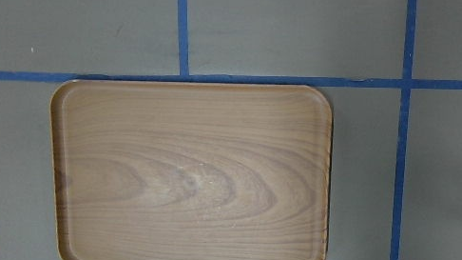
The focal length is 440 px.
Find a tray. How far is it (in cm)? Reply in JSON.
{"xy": [184, 178], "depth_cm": 50.4}
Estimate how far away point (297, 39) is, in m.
0.478
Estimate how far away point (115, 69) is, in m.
0.487
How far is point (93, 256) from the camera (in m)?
0.523
